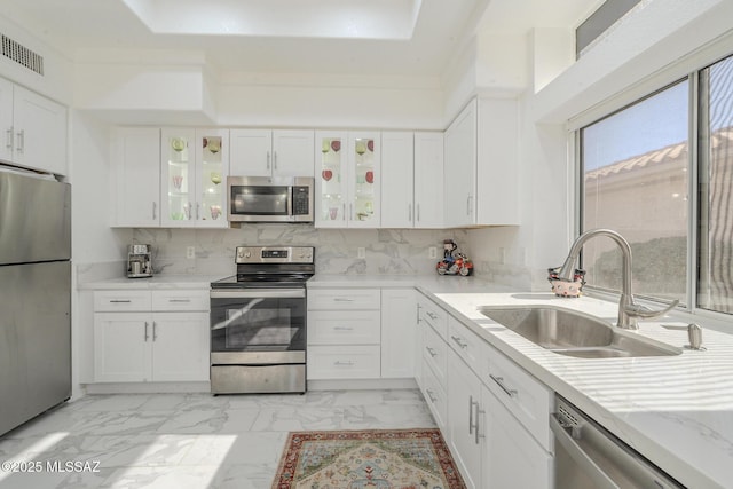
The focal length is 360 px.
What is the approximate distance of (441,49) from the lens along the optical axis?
2592 mm

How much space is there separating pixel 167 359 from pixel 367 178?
211 cm

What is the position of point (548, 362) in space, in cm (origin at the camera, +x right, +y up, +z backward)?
(49, -32, -97)

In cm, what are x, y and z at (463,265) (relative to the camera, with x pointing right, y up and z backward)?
(86, -18, -321)

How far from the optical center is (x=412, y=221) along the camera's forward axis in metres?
3.09

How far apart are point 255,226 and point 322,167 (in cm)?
84

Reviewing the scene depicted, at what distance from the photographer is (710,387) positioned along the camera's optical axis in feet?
2.64

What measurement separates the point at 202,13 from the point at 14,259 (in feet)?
6.33

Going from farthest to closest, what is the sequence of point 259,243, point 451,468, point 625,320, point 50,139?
point 259,243, point 50,139, point 451,468, point 625,320

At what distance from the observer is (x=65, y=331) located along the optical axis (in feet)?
8.39

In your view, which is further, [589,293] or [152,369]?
[152,369]

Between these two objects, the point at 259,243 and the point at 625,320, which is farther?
the point at 259,243

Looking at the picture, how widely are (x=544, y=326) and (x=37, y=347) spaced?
3.04 m

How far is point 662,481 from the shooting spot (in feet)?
1.96

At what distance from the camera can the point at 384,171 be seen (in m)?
3.07

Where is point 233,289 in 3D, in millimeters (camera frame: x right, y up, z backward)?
(-989, -331, -2674)

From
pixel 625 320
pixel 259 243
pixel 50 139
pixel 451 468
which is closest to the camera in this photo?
pixel 625 320

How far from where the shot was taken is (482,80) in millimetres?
2293

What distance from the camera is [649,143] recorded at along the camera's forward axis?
5.62 ft

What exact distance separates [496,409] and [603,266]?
1.27 metres

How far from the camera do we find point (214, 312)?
8.77ft

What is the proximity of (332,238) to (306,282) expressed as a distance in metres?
0.67

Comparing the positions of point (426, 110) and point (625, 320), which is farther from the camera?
point (426, 110)
